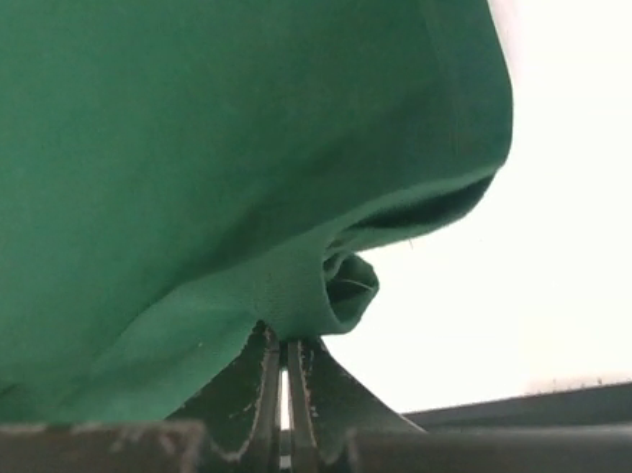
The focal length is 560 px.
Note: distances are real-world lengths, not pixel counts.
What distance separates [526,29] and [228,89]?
0.11 metres

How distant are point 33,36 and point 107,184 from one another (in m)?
0.07

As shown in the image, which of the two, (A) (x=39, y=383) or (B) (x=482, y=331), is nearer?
(B) (x=482, y=331)

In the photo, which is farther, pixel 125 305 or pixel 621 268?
pixel 125 305

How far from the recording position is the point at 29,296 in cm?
28.5

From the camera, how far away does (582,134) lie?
20.1 centimetres

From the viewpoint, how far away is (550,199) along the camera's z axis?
0.21m

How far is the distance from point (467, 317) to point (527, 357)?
0.103ft

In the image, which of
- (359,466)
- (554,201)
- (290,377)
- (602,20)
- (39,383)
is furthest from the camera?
(39,383)

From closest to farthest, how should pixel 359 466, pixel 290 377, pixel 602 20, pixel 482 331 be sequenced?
pixel 359 466 → pixel 290 377 → pixel 602 20 → pixel 482 331

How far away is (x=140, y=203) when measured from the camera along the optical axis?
0.25m

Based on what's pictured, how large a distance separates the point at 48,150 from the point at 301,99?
118mm

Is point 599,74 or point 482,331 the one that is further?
point 482,331

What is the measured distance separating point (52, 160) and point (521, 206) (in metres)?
0.20

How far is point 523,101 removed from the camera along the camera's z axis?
0.661 feet

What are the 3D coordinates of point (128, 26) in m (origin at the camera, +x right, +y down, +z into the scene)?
(-0.073, -0.082, 0.219)

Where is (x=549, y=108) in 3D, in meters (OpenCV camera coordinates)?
(0.081, -0.044, 0.201)

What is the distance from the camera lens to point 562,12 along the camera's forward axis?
0.607ft

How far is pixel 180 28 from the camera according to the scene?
0.22 m

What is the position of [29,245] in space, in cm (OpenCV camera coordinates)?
(-14.2, 0.4, 27.3)

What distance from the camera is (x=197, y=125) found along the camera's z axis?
23.4 cm

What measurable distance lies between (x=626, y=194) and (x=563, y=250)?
1.19 inches

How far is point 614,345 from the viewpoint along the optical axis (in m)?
0.23
